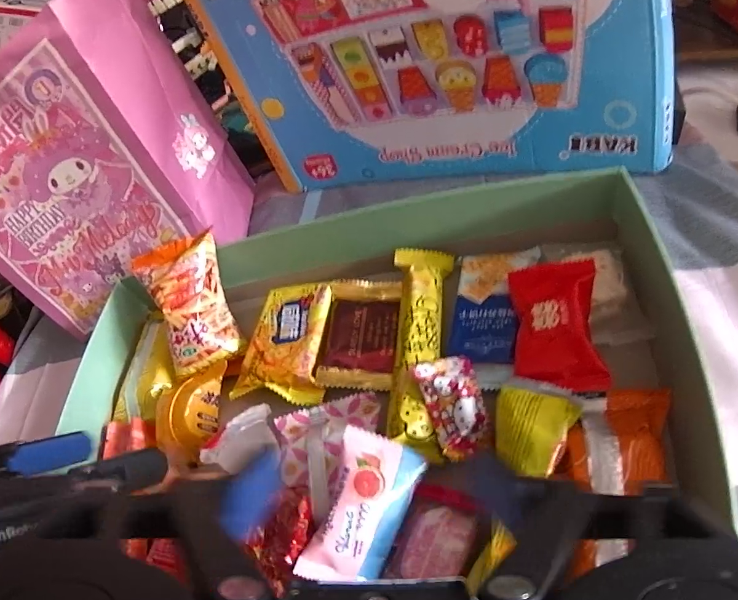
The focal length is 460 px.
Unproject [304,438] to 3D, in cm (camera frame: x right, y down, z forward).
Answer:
(-3.5, 7.4, 23.6)

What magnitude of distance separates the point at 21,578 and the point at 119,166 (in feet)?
1.032

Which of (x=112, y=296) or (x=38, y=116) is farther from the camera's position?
(x=112, y=296)

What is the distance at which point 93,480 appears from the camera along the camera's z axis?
0.152 metres

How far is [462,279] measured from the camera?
264 mm

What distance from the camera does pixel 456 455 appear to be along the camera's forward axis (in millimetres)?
198

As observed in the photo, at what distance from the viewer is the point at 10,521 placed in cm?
11.0

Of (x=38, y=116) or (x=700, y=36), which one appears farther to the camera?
(x=700, y=36)

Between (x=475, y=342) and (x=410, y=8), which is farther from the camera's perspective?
(x=410, y=8)

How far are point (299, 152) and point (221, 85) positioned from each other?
0.186 meters

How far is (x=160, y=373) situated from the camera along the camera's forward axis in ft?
0.987

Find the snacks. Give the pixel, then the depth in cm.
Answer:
(418, 338), 23.9 cm

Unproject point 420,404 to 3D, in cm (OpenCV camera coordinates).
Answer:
(2.5, 5.0, 21.5)

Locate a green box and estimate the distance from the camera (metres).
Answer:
(665,284), 0.182 metres

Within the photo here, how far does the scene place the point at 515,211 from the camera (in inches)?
10.17

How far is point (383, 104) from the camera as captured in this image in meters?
0.328

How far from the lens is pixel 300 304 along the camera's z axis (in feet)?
0.954

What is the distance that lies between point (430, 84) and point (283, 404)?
0.242 m

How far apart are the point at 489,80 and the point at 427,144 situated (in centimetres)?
7.7
